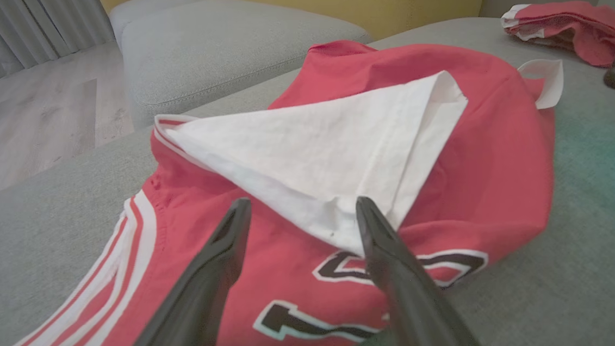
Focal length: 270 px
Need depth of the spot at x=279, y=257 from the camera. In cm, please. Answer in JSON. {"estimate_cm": 11.7}
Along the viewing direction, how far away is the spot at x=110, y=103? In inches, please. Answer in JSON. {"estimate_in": 54.7}
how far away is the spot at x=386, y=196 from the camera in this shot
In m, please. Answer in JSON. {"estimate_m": 0.124}
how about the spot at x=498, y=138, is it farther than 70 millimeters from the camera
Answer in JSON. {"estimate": true}
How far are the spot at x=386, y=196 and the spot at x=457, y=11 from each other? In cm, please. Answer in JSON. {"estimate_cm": 76.3}
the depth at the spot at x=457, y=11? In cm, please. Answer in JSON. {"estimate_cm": 66.8}
